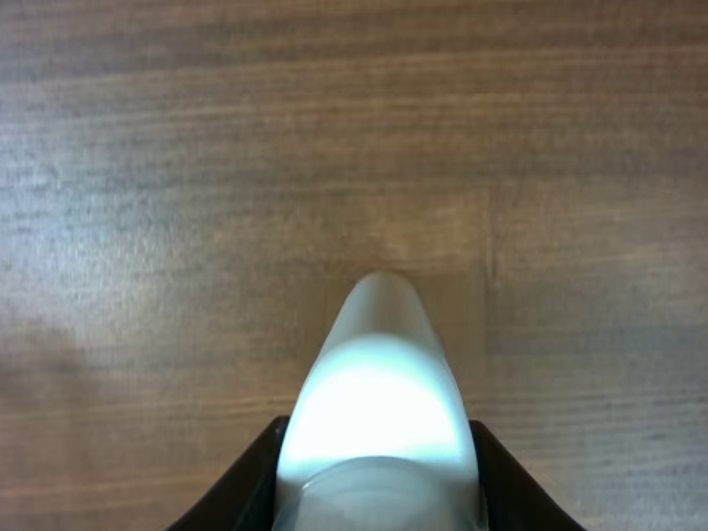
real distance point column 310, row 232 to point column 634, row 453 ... 13.7cm
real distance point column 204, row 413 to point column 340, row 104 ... 11.7cm
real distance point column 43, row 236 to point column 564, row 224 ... 17.9cm
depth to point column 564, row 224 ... 15.7cm
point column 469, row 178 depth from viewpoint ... 15.8cm
